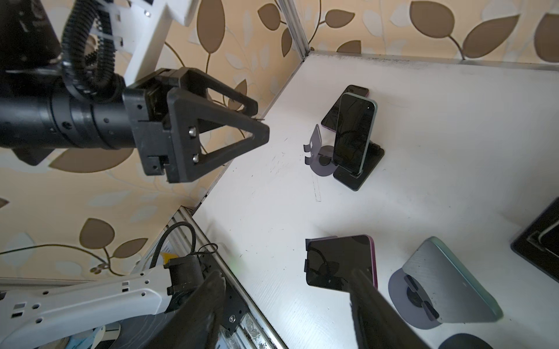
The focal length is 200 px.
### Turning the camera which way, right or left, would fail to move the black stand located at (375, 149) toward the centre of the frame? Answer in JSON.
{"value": "left"}

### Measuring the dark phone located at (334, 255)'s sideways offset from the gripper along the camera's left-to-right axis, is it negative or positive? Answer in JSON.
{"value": "positive"}

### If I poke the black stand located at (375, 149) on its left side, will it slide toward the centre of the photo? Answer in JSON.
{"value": "no"}

